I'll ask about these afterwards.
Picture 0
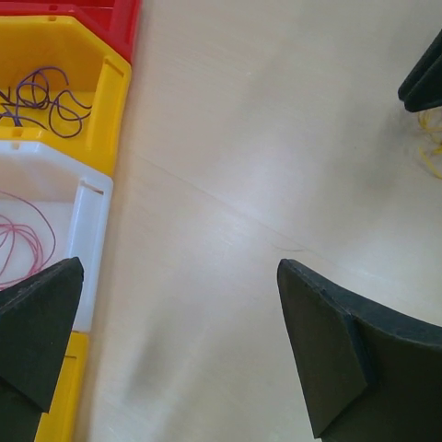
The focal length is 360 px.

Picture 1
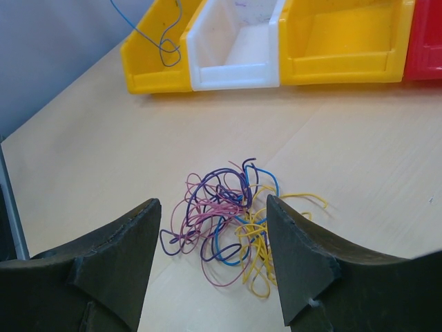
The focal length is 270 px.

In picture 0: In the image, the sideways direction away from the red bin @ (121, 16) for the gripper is right.
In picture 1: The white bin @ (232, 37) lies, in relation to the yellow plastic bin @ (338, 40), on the left side of it in the image.
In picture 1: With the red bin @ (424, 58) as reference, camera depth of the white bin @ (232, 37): farther.
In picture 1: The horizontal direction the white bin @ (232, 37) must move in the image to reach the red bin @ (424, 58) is right.
